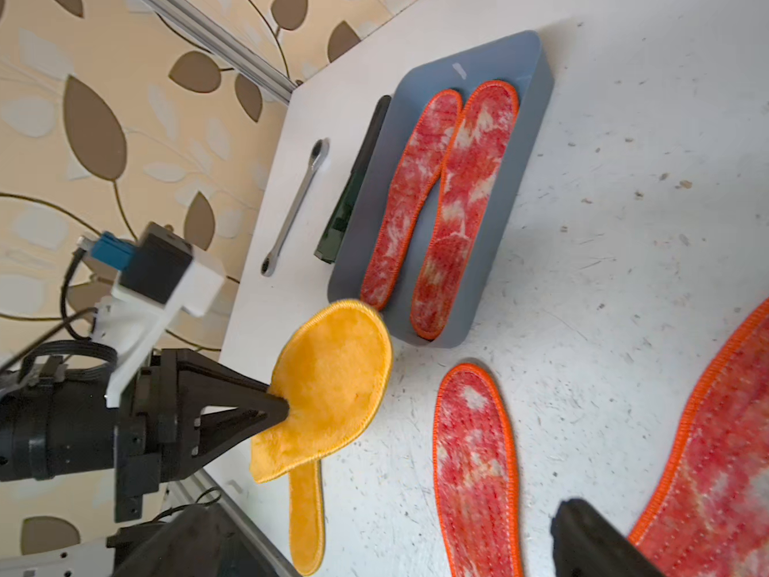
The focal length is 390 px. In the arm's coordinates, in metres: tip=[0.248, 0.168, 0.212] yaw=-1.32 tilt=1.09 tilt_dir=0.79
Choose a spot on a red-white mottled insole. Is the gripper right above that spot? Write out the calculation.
Red-white mottled insole: at (469, 170)
Spot straight below the gripper: (623, 504)
Offset right in the picture ≈ -0.068 m
Offset up in the picture ≈ 0.266 m
Picture right, in the arm's axes = (cos(yaw), sin(yaw)) = (cos(-1.32), sin(-1.32)) = (0.248, -0.969)
Picture up, in the arm's axes = (-sin(yaw), cos(yaw)) = (0.969, 0.248)
Move = offset right * picture right + offset up * picture up = -0.068 * (0.248, -0.969) + 0.266 * (0.969, 0.248) = (0.241, 0.132) m
Target = tip + move = (0.248, 0.168) + (0.241, 0.132) = (0.489, 0.300) m
Distance to move = sqrt(0.241^2 + 0.132^2) = 0.275 m
Lined up (within 0.02 m)? 0.275 >= 0.02, so no
